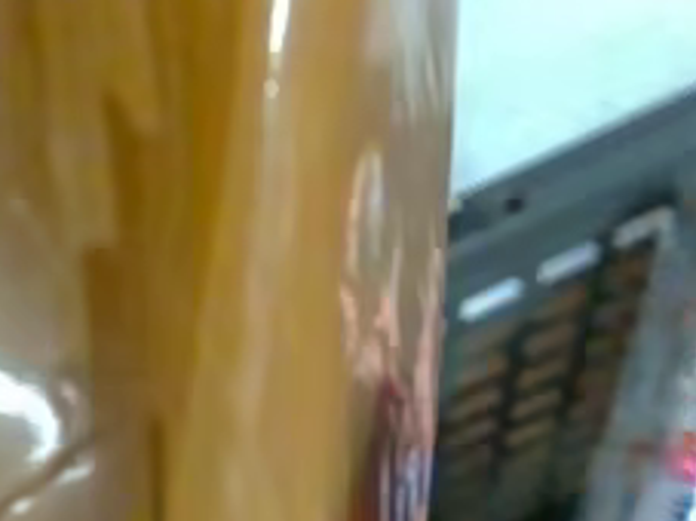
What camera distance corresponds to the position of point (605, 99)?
0.589 meters

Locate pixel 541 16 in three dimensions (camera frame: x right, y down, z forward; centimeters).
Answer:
(9.0, -11.6, 51.3)

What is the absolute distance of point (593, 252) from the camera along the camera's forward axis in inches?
16.45

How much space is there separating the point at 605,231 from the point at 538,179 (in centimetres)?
4.2

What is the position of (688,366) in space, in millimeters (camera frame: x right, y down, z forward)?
(117, 38, 367)

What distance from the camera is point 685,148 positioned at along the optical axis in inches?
15.99

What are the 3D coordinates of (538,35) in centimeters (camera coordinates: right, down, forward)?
(9.0, -10.9, 52.0)

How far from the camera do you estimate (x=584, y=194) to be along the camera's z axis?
1.277 feet

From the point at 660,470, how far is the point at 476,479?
0.140m

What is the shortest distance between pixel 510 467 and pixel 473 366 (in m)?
0.097

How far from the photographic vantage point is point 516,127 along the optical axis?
1.840 feet

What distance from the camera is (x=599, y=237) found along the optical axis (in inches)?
16.15

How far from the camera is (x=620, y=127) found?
0.405m

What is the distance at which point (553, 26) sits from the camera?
0.524 meters

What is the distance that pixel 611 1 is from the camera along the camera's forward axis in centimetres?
53.6
